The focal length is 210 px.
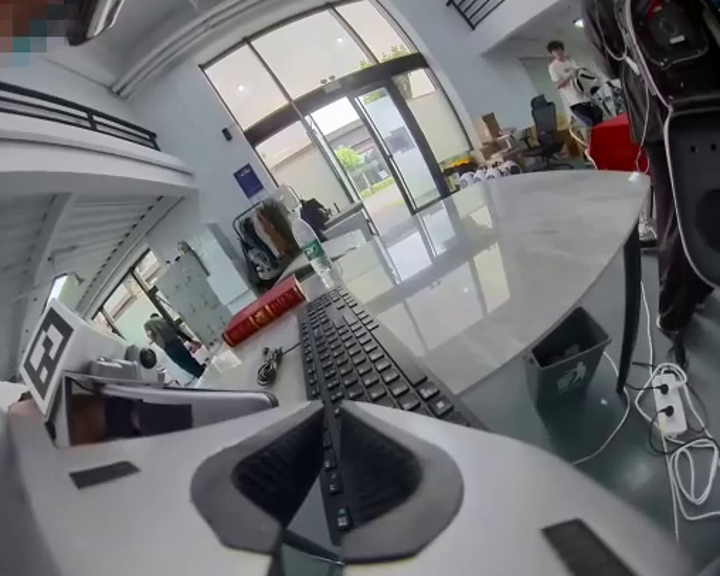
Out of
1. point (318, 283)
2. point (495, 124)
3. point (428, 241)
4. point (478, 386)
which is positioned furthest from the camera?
point (495, 124)

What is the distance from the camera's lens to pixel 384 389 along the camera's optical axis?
0.612ft

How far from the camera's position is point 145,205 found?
2.212 m

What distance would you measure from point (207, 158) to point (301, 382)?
3787 mm

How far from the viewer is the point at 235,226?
2.741 m

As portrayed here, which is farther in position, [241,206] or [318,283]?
[241,206]

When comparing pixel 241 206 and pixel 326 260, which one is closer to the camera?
pixel 326 260

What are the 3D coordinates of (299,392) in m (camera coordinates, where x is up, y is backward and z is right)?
(-0.138, -0.257, -0.077)

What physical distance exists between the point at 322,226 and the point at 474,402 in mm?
2932

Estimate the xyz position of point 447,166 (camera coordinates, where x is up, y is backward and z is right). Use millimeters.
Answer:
(2139, -3487, 1585)

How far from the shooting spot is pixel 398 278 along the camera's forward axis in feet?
1.372

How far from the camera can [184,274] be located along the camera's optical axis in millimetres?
2537

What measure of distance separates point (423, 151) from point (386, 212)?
128.1 centimetres

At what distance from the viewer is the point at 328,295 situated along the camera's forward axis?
470mm

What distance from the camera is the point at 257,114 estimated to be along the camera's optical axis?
268.7 centimetres

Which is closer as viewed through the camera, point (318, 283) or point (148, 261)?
point (318, 283)

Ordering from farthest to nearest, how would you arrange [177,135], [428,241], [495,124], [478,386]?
[495,124] → [177,135] → [428,241] → [478,386]

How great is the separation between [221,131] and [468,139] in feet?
13.790

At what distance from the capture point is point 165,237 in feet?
8.701

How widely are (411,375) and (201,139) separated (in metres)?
4.046

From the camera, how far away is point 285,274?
2302mm

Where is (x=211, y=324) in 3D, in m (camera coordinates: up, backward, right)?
(-0.563, -2.860, -2.316)

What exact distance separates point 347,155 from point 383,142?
646mm
